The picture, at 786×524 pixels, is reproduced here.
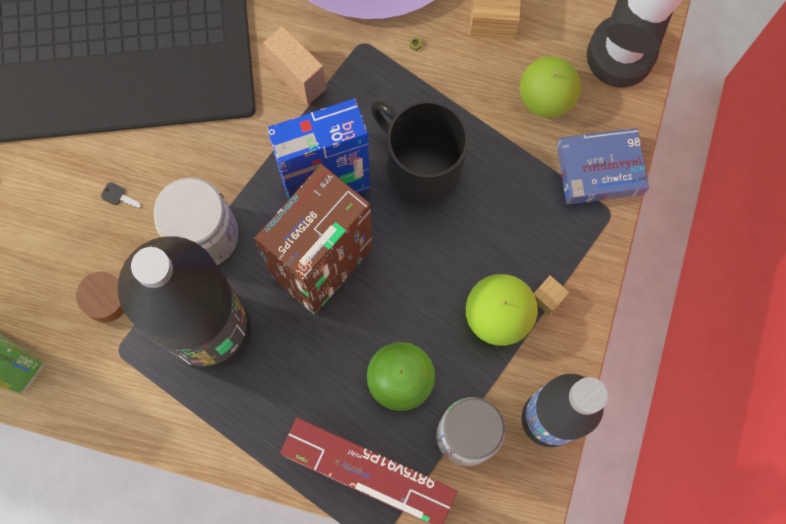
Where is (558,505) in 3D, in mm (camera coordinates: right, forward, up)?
(171, 1144, -251)

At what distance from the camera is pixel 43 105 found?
1224 millimetres

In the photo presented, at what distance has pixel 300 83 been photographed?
118.4cm

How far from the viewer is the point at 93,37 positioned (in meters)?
1.241

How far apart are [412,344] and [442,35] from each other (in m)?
0.364

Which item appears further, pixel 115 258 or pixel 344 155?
pixel 115 258

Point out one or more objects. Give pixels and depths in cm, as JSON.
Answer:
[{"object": "box", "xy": [602, 166], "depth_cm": 119.7}]

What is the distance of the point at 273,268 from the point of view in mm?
1103

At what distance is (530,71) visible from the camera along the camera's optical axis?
47.12 inches

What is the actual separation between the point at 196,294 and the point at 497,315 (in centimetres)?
33.2

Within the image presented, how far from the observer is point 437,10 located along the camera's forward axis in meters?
1.266

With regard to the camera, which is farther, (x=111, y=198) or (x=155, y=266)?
(x=111, y=198)

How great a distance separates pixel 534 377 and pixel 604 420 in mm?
765

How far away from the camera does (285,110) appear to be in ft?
4.060

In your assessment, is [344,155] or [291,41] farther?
[291,41]

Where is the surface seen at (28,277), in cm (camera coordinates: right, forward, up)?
(-39.2, 119.2, -1.6)

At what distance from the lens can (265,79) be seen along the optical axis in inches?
49.04

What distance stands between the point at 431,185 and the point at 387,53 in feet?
0.634
